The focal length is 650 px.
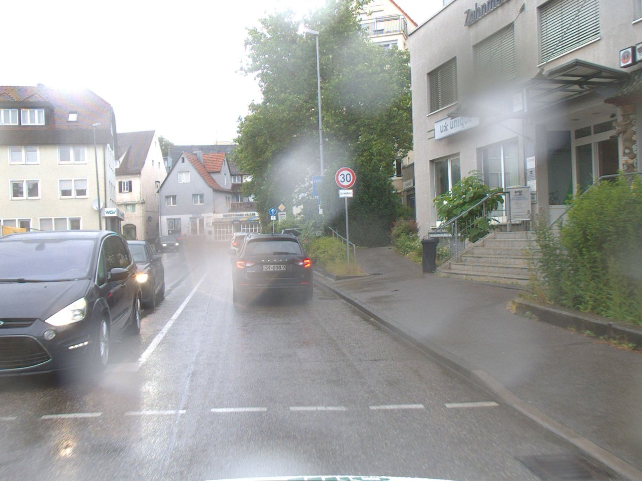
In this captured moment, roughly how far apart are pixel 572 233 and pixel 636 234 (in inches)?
40.8

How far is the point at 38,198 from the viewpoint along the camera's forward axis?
187 feet

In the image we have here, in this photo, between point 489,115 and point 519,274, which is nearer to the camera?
point 519,274

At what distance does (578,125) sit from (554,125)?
110 cm

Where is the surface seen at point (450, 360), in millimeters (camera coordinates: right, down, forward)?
(1525, 1347, 7698)

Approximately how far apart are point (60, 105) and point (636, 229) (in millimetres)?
54970

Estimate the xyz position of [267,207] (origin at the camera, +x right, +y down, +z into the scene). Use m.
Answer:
(-5.06, -2.95, 60.46)

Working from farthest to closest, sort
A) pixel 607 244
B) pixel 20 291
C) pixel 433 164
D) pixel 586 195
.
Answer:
pixel 433 164
pixel 586 195
pixel 607 244
pixel 20 291

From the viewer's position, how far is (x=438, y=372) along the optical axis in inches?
288

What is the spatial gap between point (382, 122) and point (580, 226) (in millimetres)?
22995

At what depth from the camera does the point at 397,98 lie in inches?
1252

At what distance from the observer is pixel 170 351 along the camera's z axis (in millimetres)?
8684

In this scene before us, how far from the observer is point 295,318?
11.8m

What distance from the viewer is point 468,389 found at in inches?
262

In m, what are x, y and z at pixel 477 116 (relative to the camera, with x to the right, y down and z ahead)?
(4.23, -3.19, 17.61)

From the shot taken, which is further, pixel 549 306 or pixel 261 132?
pixel 261 132

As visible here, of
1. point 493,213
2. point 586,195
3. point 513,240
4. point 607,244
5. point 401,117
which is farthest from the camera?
point 401,117

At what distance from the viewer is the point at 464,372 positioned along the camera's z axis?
716 centimetres

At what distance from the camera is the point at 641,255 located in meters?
9.05

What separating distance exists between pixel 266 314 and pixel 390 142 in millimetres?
26027

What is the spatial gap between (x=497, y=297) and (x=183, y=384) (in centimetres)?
724

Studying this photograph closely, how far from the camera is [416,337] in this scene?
29.8 ft

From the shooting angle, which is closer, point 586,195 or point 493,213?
point 586,195
